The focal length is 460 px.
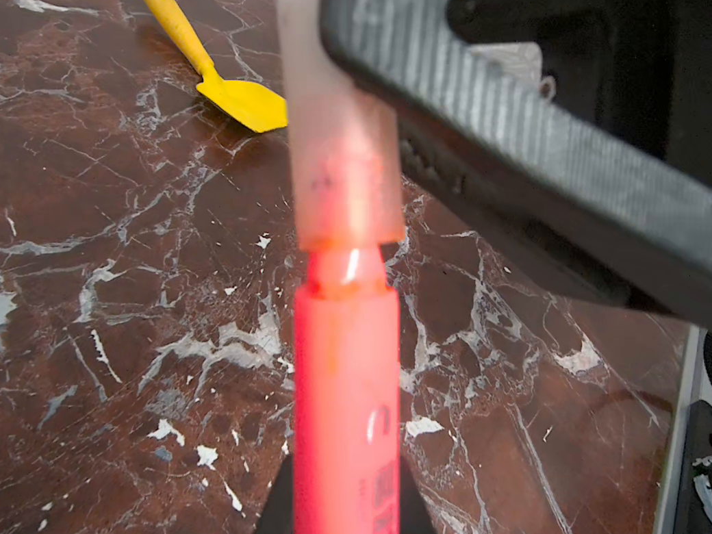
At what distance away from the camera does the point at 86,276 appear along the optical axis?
10.21 inches

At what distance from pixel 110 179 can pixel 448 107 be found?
308 mm

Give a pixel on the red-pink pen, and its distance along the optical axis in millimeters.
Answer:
[345, 436], 61 millimeters

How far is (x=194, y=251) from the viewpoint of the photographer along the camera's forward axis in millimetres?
302

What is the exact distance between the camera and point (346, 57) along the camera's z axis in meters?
0.05

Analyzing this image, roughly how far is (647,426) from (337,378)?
429mm

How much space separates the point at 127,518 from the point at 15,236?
0.512 ft

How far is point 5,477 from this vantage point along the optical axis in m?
0.20

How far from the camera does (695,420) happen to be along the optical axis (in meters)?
0.41

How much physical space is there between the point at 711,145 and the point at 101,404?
248 mm

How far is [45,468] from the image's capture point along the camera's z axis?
203 mm

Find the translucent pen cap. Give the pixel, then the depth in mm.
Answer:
(342,144), 58 mm

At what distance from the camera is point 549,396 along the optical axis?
36.9cm

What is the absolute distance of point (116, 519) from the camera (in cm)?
20.4

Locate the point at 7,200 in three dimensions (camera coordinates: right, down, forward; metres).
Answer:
(-0.204, -0.037, 0.264)

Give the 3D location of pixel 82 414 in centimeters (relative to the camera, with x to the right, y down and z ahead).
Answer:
(-12.7, 6.3, 22.0)

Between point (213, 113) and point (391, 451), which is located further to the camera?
point (213, 113)

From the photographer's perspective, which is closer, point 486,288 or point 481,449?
point 481,449

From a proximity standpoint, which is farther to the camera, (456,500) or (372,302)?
(456,500)
